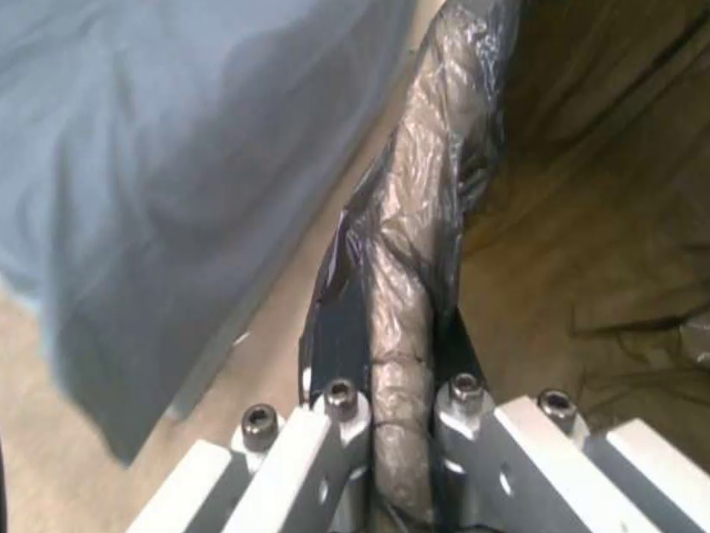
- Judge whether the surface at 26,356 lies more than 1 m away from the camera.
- No
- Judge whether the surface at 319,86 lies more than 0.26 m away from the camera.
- Yes
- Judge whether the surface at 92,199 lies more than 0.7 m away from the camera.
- No
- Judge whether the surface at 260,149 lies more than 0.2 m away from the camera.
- Yes
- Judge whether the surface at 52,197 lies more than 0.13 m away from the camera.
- Yes
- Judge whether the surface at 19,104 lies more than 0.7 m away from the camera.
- No
